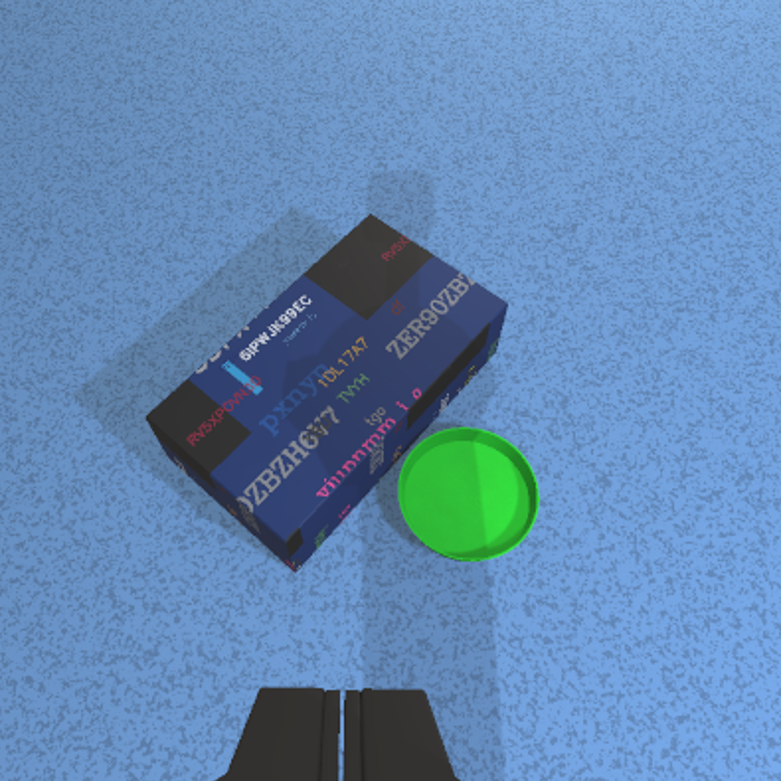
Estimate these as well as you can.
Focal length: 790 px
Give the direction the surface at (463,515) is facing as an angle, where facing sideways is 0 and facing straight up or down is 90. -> 90°
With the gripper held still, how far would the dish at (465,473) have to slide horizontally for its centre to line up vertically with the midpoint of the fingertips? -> 0.154 m
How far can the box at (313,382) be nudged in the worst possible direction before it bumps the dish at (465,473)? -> 0.006 m
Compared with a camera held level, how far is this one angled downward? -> 62°
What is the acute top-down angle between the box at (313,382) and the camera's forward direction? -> 38°
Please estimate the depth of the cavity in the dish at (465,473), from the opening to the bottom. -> 0.010 m
